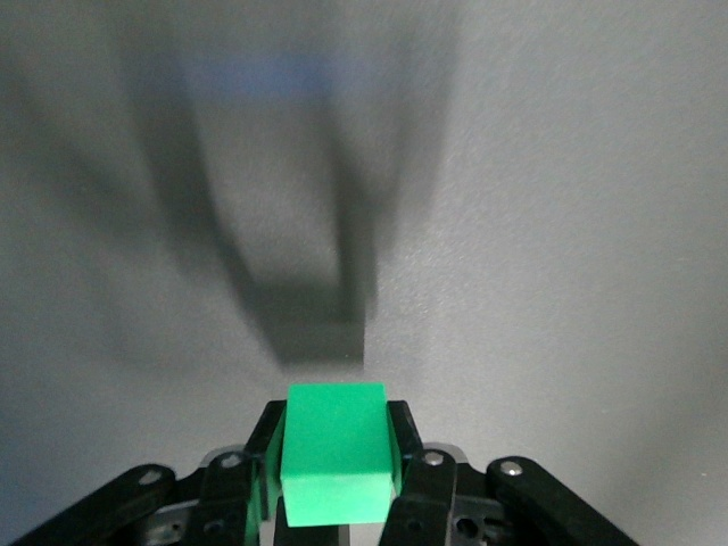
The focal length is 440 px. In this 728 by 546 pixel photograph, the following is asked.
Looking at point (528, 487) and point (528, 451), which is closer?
point (528, 487)

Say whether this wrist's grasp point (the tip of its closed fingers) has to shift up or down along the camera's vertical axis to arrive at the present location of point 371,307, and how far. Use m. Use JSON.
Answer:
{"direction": "up", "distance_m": 0.051}

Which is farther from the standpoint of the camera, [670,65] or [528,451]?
[528,451]

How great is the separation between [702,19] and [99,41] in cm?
15.8

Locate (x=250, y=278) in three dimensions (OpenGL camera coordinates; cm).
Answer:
(-4.1, 0.0, -15.6)

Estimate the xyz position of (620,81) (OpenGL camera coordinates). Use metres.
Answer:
(0.072, 0.056, -0.125)

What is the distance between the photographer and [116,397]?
0.616 feet

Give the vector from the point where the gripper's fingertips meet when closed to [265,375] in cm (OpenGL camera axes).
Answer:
(-3.3, 2.1, -2.2)

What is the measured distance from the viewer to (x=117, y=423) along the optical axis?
7.78 inches

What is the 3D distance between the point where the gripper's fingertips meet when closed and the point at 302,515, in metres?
0.029

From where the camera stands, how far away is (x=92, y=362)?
175mm

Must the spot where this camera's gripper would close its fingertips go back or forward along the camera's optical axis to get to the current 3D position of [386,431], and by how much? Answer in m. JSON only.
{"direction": "back", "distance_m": 0.019}

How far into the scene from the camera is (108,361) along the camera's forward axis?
0.175m

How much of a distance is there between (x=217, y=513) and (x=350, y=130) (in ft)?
0.336

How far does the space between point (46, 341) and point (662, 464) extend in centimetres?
31.7

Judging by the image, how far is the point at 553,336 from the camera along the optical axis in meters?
0.184

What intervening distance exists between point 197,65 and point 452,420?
0.180 m

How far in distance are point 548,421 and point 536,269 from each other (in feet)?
0.324

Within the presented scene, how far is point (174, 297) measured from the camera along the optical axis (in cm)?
15.9

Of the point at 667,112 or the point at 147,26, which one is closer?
the point at 147,26

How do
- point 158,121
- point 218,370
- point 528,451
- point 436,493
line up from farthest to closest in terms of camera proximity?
1. point 528,451
2. point 218,370
3. point 158,121
4. point 436,493

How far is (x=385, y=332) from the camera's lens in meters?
0.176

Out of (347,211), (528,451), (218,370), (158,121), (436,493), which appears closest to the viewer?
(436,493)

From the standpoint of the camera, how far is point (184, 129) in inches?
4.91

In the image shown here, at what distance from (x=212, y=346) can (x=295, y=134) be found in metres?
0.092

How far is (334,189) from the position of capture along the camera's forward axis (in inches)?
5.47

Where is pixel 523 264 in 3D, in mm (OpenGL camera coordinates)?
(57, 5, -161)
